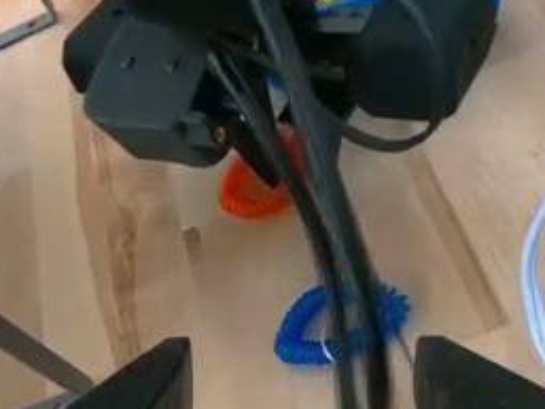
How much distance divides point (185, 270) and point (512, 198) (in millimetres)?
162

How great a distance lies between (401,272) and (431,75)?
10.6 centimetres

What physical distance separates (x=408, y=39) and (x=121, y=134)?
10.6cm

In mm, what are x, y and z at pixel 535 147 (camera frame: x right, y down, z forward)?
(124, -27, 330)

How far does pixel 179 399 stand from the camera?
0.09 metres

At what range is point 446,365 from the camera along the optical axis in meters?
0.09

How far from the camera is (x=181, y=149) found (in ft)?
0.81

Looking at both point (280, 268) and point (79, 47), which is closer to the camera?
point (79, 47)

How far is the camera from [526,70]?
0.35m

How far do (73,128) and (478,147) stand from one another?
250 millimetres

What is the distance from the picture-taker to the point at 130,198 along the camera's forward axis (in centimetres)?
39.1

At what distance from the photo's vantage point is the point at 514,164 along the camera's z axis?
328 millimetres

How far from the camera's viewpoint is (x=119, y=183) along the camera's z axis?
0.40 m

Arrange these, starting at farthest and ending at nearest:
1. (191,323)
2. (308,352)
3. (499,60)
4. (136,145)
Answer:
1. (499,60)
2. (191,323)
3. (308,352)
4. (136,145)

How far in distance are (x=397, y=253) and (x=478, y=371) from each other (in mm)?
233

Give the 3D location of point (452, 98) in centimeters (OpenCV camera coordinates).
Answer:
(6.3, -3.7, 24.6)

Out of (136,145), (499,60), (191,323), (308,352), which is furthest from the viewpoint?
(499,60)

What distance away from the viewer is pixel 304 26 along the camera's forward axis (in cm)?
26.4

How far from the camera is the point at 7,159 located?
1.450 ft

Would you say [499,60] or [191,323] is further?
[499,60]

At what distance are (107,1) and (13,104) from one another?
0.18 metres

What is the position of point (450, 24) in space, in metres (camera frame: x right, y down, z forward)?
(0.062, -0.063, 0.245)

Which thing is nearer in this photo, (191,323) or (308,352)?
(308,352)
